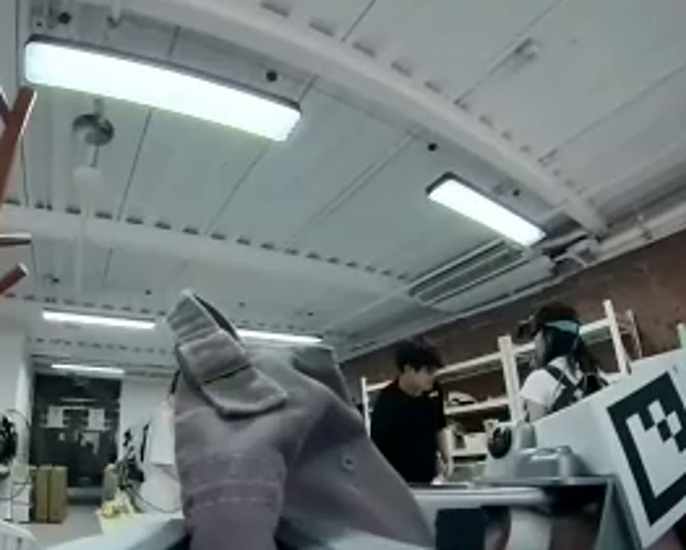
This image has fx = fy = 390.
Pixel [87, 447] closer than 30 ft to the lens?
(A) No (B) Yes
B
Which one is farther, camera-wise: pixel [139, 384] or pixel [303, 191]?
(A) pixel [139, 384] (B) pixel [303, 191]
A
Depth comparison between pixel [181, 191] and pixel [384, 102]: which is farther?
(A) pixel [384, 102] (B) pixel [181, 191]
B
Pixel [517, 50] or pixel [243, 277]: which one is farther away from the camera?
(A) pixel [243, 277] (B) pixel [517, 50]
A
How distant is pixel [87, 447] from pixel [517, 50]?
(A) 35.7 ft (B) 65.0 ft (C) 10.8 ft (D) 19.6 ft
D
